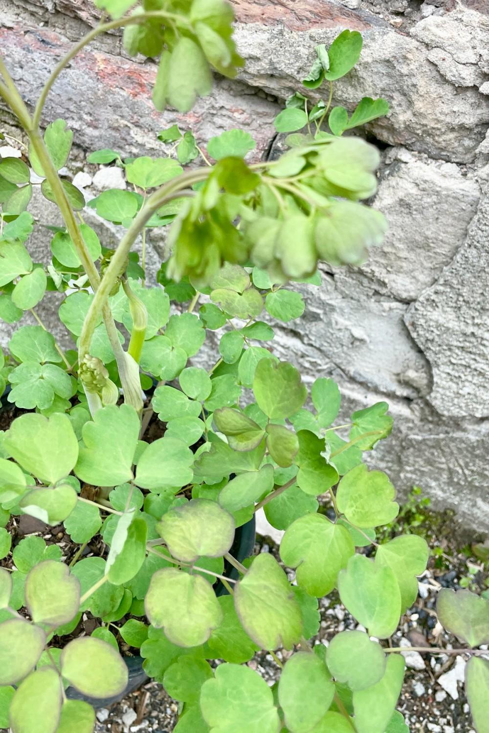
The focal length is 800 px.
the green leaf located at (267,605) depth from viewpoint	456 millimeters
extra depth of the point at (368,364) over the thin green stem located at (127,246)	401 millimeters
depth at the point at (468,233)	703 millimeters
